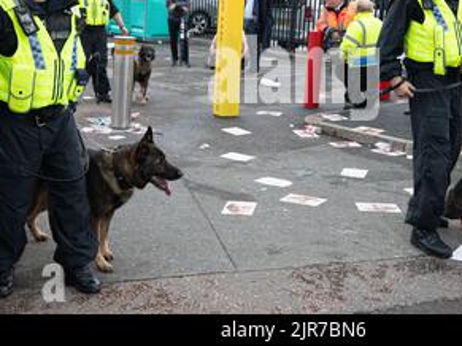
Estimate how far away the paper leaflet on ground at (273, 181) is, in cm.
645.9
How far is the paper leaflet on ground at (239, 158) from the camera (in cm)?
737.1
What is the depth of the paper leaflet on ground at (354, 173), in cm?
689.3
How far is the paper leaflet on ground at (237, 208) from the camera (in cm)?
560.4
